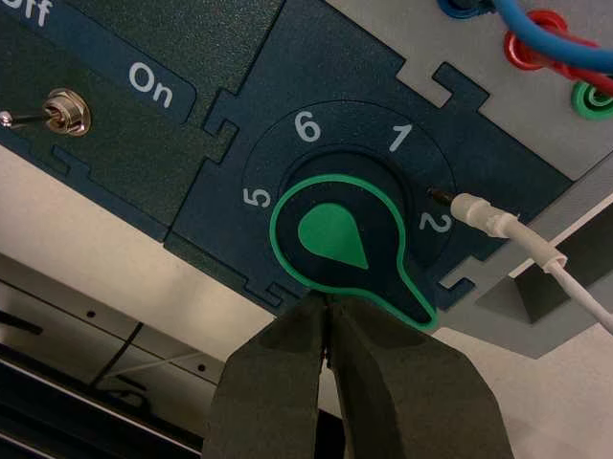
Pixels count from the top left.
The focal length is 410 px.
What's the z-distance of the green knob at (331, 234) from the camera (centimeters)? 12.3 cm
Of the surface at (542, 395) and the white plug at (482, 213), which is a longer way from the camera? The surface at (542, 395)
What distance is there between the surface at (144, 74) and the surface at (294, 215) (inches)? 2.7 in
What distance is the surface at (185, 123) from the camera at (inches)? 5.4 in
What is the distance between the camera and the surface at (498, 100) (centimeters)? 11.5 cm
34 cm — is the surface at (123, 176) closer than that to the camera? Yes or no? Yes
